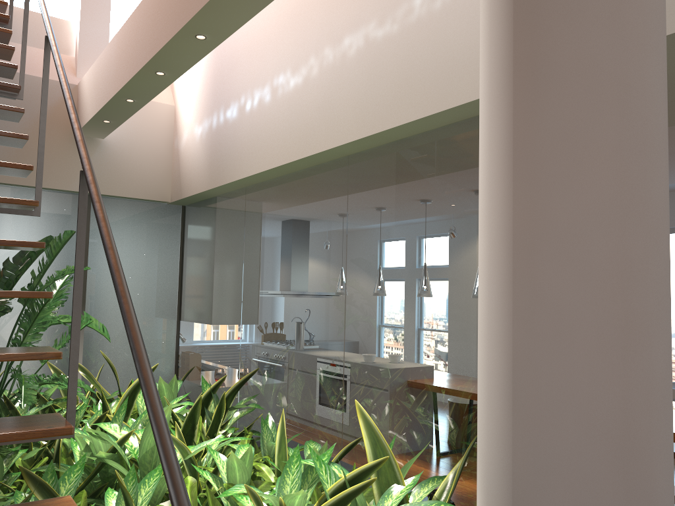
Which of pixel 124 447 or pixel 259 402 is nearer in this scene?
pixel 124 447

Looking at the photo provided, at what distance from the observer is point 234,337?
13.3 ft

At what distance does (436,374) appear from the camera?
2458 millimetres

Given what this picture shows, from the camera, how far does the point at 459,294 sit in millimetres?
2379

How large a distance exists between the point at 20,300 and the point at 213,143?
1.67 m

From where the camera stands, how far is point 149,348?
4.80 metres

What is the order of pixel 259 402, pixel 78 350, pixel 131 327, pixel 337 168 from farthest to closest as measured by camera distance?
pixel 259 402
pixel 337 168
pixel 78 350
pixel 131 327

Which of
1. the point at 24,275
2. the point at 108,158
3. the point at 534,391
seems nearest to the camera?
the point at 534,391

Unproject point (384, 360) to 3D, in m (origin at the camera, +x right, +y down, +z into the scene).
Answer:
(0.22, 0.50, 2.73)

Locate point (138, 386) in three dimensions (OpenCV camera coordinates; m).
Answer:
(-1.14, 0.77, 3.36)

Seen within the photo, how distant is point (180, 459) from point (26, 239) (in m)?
2.47

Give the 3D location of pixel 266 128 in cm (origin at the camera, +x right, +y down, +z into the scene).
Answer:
(-43, -76, 354)

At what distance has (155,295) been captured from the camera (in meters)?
4.85

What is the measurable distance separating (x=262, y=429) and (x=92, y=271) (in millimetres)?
2277

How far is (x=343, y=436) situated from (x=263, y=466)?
424 mm

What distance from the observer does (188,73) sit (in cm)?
470

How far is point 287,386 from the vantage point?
3440 mm

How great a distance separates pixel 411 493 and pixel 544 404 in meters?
1.43

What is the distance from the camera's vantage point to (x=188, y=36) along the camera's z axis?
2706 millimetres

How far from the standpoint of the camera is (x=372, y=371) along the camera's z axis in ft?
9.19

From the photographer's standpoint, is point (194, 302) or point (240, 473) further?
point (194, 302)

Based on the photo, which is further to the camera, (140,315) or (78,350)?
(140,315)

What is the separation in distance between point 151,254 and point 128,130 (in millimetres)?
1021
